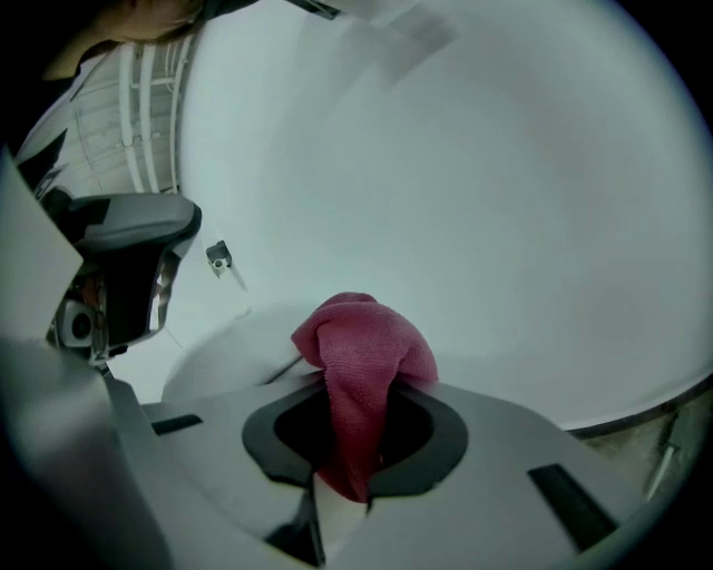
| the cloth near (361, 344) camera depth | 3.5 inches |
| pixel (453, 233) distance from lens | 7.2 inches |
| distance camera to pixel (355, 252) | 11.3 inches |
